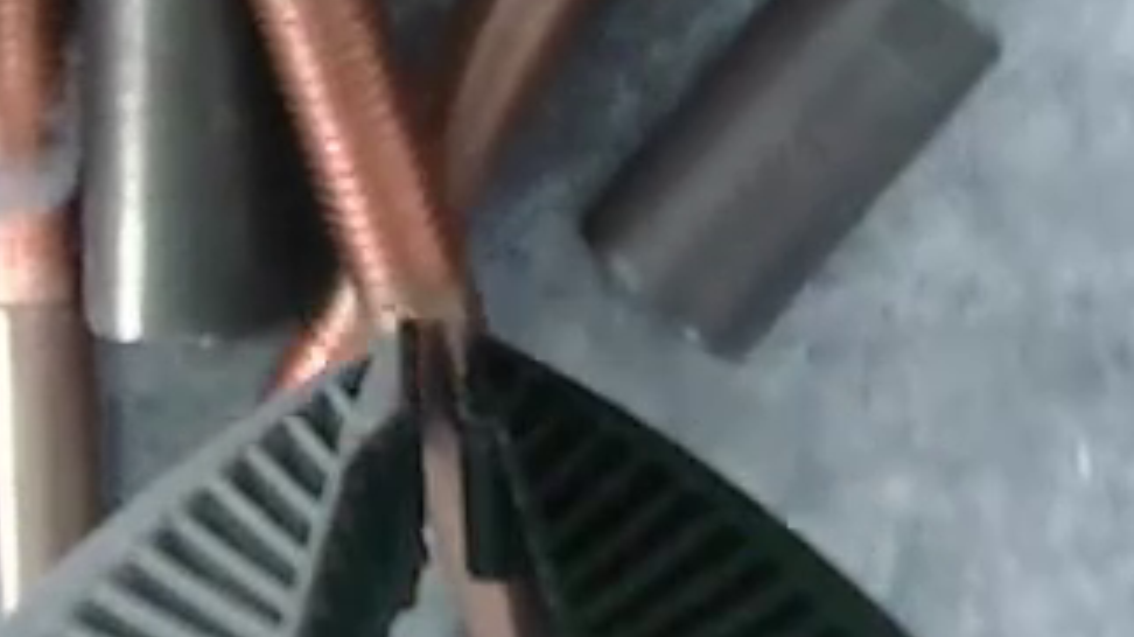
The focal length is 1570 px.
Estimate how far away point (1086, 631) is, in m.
0.148
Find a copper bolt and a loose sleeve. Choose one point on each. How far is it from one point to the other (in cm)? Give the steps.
Copper bolt: pixel (351, 106), depth ≈ 13.3 cm
Loose sleeve: pixel (796, 145), depth ≈ 14.0 cm
Difference in the image plane ≈ 3.9 cm
Depth difference = 14.0 - 13.3 = 0.7 cm
Distance = √(difference in the image plane² + depth difference²) = √(3.9² + 0.7²) = 4.0 cm
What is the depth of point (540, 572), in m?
0.104
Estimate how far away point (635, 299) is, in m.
0.146
